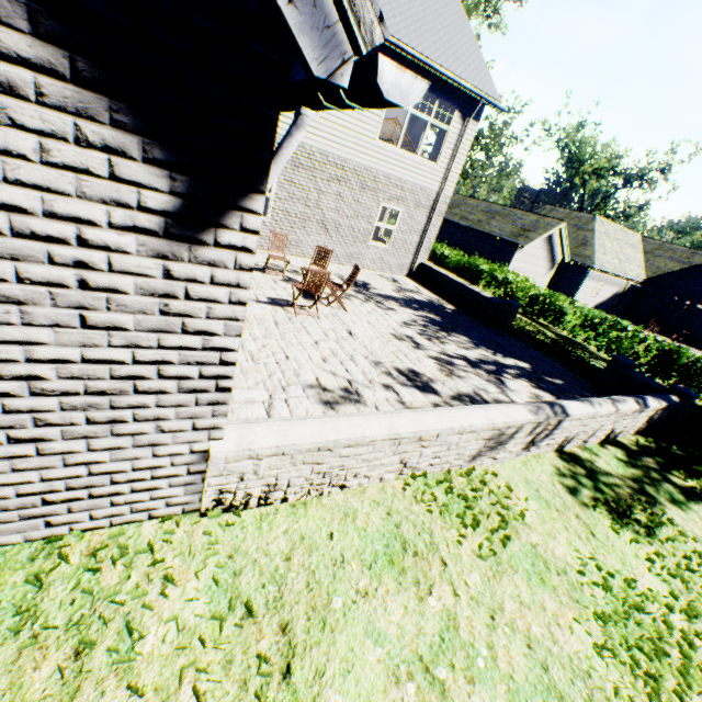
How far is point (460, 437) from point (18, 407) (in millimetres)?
4057

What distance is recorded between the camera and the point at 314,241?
42.0ft

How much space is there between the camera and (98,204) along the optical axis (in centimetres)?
174

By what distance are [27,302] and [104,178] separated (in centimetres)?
76

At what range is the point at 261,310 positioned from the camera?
24.4ft

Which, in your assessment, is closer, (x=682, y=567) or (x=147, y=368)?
(x=147, y=368)

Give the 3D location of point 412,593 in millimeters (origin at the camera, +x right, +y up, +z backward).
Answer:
(531, -2083, -3010)

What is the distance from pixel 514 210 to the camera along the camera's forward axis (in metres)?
27.7

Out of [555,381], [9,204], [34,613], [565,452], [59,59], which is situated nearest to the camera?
[59,59]

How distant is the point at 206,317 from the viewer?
7.40 ft

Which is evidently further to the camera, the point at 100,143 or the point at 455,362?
the point at 455,362

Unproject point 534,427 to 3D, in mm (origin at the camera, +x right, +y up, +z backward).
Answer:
(2670, -1108, -5102)

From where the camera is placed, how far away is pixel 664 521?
16.3 feet

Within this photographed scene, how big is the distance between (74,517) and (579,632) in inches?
171

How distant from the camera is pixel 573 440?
604cm

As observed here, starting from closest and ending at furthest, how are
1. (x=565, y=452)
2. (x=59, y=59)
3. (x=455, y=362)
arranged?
(x=59, y=59), (x=565, y=452), (x=455, y=362)

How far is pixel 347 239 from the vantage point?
524 inches

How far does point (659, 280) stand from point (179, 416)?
44458 mm

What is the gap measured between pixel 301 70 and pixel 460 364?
23.3 feet

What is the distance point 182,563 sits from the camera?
107 inches

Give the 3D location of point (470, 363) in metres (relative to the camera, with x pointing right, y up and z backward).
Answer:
(2.79, -0.30, -8.24)

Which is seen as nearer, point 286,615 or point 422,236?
point 286,615

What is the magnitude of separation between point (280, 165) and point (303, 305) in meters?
5.72
